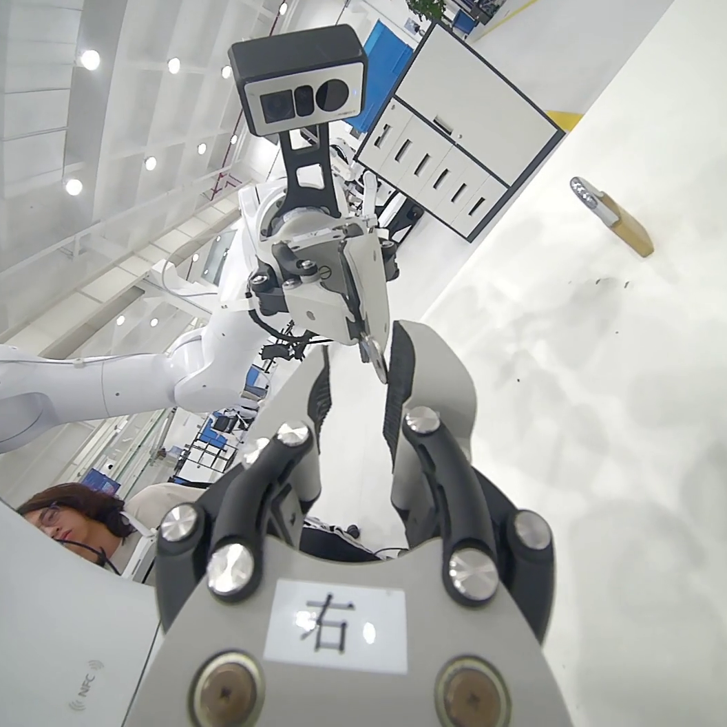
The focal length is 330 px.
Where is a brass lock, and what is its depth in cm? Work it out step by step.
Location: (615, 219)
Endpoints: (571, 178), (653, 251)
Size in pixels = sqrt((653 - 571)^2 + (251 - 178)^2) = 110 px
Real size ≈ 6.9 cm
Depth = focal length * real size / size in pixels = 330 * 6.9 / 110 = 20.7 cm
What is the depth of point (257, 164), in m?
5.618
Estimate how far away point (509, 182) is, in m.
1.883
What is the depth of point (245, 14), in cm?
423.5
